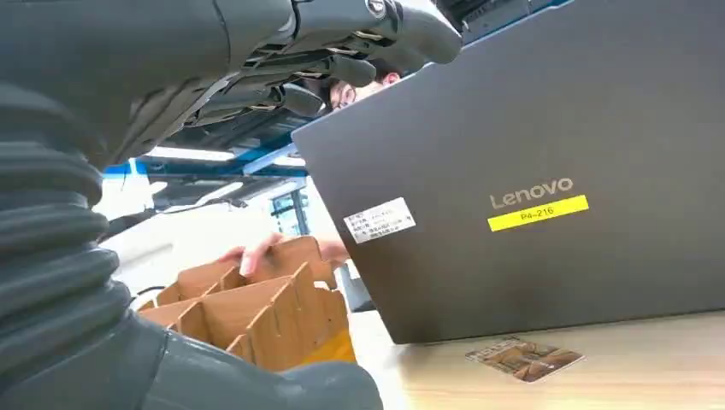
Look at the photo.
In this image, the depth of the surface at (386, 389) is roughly 30.2 centimetres.
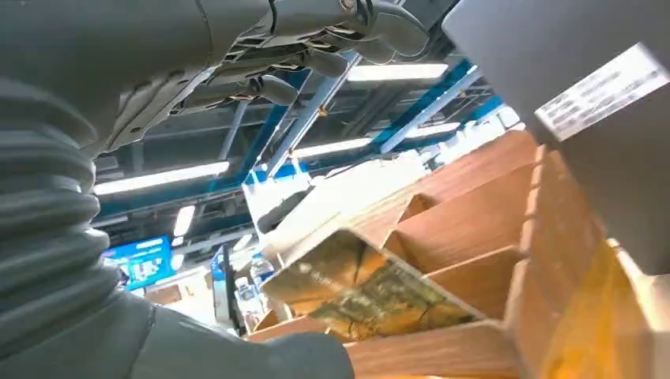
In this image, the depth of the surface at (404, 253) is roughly 23.6 centimetres.
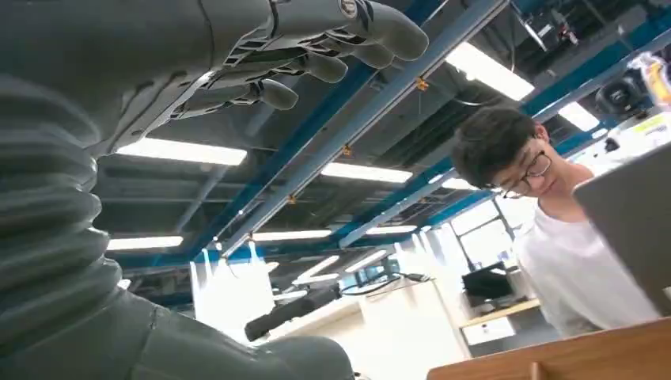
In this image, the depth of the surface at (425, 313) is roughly 58.5 centimetres.
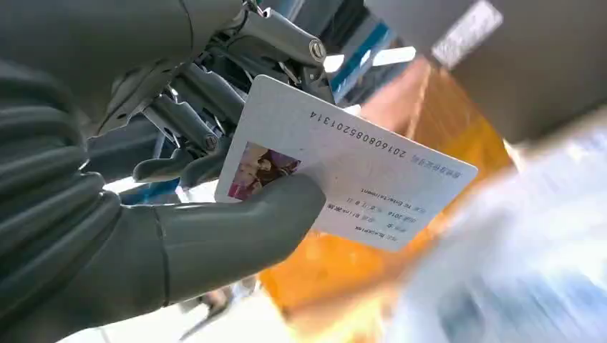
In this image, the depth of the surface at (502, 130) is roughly 35.5 centimetres.
